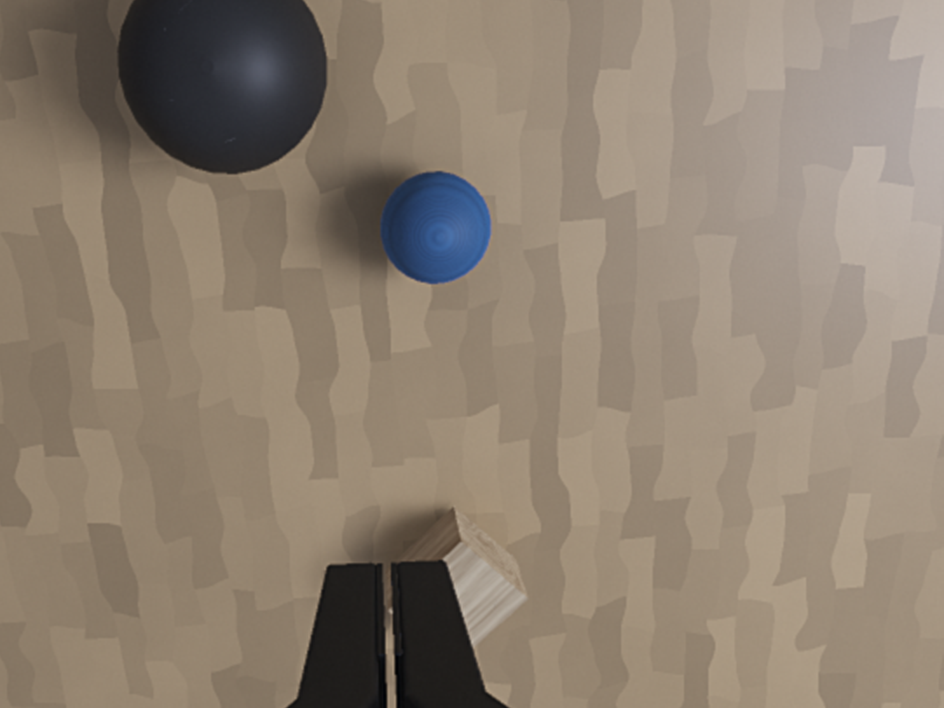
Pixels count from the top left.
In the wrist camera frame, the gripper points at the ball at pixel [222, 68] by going up.
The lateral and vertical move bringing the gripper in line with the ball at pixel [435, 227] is 2.0 centimetres right and 1.9 centimetres up.
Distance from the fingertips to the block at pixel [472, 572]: 24.3 centimetres.
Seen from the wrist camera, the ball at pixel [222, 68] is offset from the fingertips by 4.4 centimetres left.
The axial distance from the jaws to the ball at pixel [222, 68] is 17.3 centimetres.
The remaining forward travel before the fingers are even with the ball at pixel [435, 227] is 20.1 centimetres.
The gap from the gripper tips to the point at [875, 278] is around 31.1 centimetres.
